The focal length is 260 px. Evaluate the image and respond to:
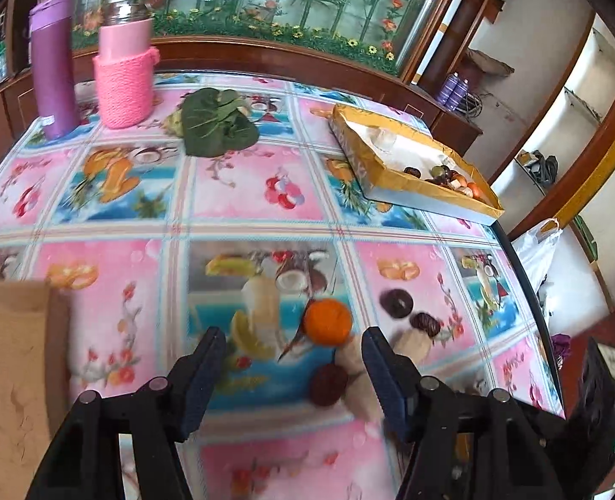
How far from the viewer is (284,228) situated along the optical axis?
23.0 centimetres

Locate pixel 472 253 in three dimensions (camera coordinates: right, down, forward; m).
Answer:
(0.234, 0.002, 0.316)

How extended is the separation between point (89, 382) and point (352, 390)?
0.172m

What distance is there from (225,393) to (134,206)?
0.174m

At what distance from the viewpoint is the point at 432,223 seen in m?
0.320

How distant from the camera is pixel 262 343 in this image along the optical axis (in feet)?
0.546

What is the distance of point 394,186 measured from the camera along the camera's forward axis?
0.904 feet

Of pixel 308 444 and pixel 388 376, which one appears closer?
pixel 388 376

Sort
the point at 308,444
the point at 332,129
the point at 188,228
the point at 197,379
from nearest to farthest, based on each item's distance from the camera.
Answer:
the point at 197,379, the point at 308,444, the point at 188,228, the point at 332,129

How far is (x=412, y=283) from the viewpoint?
243mm

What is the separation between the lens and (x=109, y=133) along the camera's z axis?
241 mm

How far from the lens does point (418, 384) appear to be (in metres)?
0.074

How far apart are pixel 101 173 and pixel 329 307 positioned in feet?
0.856

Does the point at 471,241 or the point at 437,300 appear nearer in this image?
the point at 437,300

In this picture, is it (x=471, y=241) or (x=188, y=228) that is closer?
(x=188, y=228)

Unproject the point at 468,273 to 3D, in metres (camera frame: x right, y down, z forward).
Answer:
(0.206, 0.028, 0.287)

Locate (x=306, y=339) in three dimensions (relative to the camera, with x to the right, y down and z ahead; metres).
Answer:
(0.000, 0.063, 0.178)

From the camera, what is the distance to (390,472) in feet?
0.427

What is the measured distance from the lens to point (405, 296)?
0.674ft

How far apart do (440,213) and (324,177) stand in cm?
17.9

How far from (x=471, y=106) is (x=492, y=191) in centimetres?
131.8

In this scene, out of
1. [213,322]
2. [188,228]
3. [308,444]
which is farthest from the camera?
[188,228]

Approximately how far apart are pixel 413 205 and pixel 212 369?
0.302m
